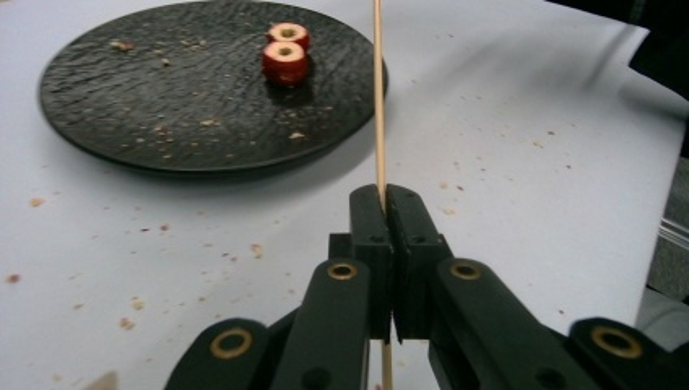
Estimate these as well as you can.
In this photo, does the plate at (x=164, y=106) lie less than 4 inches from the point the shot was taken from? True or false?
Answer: False.
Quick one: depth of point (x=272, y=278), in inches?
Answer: That's 6.1 inches.
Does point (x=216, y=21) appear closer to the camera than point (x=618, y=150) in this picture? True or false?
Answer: False.
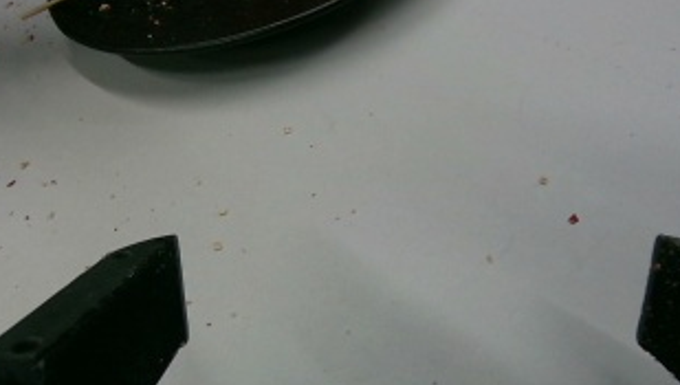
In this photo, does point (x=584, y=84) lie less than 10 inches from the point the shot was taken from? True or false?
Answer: True.
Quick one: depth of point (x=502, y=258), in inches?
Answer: That's 5.1 inches.
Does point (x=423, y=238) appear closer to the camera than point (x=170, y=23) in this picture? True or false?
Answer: True.
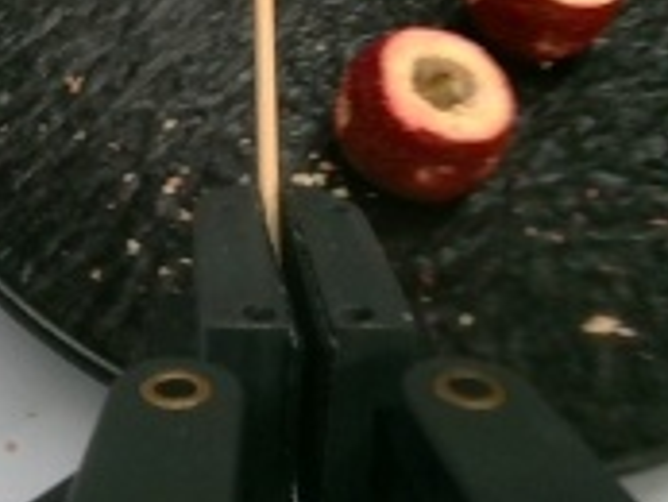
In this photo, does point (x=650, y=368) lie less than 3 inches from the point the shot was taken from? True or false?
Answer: False.
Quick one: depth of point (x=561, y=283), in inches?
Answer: That's 6.2 inches.
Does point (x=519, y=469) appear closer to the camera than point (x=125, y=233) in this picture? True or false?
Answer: True.
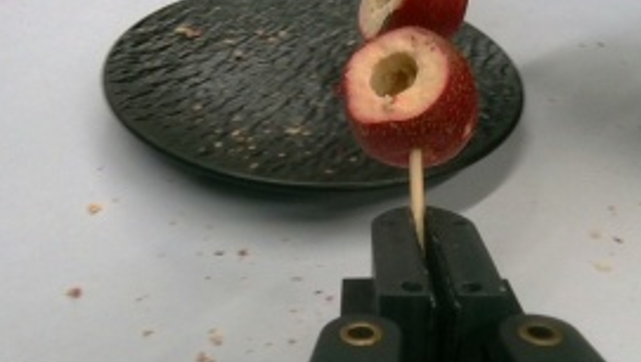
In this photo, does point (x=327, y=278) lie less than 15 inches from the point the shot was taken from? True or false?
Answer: True.
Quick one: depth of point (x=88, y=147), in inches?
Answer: That's 9.6 inches.
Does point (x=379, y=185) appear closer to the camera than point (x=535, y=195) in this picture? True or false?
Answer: True.
